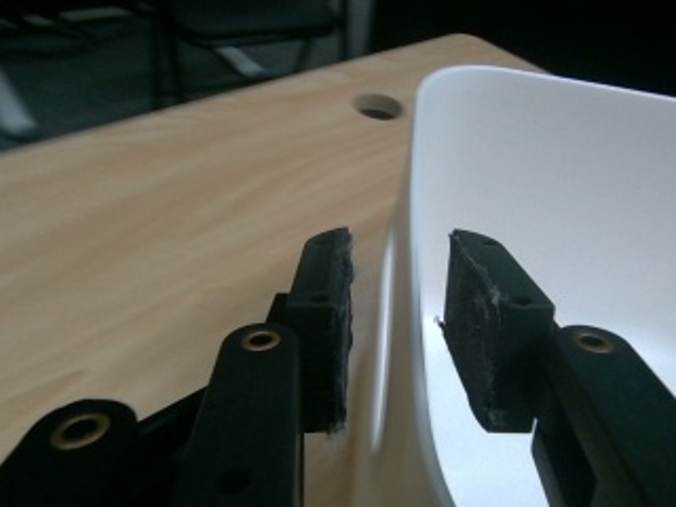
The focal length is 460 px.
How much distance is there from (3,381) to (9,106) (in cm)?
142.9

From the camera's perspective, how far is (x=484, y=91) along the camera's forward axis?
198mm

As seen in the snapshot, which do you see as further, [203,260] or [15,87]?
[15,87]

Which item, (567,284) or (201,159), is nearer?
(567,284)

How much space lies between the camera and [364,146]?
390mm

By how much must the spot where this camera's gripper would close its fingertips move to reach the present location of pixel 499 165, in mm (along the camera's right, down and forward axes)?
(62, -49, 100)

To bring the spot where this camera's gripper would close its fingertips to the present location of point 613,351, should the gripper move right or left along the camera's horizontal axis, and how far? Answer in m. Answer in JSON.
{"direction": "right", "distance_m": 0.027}

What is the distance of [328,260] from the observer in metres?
0.091

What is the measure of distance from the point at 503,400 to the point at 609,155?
0.181m

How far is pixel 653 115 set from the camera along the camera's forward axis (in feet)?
0.656

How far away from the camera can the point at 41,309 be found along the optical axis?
250mm

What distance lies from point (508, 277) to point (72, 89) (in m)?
1.721

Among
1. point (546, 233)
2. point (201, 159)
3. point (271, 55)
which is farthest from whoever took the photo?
point (271, 55)

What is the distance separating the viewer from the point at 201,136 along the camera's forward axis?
374 millimetres

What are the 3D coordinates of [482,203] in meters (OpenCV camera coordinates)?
(0.071, -0.024, 0.222)

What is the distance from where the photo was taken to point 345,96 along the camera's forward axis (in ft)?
1.466

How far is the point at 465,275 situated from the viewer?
0.092m

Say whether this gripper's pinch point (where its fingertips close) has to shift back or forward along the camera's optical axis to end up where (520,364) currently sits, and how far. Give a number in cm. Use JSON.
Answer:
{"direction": "back", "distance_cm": 3.7}

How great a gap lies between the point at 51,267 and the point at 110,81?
150.4 centimetres

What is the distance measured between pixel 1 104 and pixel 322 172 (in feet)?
4.597

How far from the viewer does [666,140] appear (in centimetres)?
20.5

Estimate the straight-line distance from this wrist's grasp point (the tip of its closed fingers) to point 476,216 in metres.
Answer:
0.128

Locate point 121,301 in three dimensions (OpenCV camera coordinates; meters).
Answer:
(-0.120, 0.026, 0.259)

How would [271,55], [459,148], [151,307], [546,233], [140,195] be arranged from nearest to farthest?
[459,148] < [546,233] < [151,307] < [140,195] < [271,55]

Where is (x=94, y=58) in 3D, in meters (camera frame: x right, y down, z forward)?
(-0.850, -0.682, 1.629)

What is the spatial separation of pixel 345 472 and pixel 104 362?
13.1cm

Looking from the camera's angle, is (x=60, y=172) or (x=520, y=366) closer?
(x=520, y=366)
